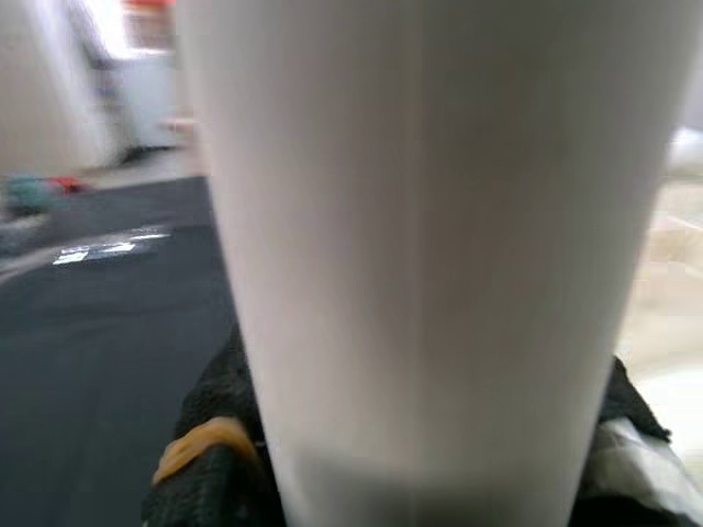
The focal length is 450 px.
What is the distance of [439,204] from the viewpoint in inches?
1.72

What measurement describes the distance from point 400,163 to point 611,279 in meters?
0.029

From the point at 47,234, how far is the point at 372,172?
536 mm

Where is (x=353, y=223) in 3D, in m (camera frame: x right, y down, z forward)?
(0.000, -0.004, 0.046)

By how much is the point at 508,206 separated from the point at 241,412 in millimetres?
48

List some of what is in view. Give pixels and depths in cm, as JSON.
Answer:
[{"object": "leg", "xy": [428, 253], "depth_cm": 4.6}]

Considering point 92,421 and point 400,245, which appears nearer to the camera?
point 400,245

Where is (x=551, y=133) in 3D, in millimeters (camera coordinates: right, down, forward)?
(18, -11, 41)

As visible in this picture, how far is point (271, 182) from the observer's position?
4.7cm

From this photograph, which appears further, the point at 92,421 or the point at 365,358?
the point at 92,421

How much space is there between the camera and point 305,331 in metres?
0.053

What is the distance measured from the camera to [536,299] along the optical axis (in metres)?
0.048

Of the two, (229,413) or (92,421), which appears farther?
(92,421)

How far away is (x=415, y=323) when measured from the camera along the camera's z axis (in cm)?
4.9

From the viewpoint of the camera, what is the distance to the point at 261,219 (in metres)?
0.049

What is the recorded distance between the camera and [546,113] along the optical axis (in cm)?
4.0

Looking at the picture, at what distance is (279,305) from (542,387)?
0.034 metres

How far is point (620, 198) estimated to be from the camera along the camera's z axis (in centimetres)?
4.6
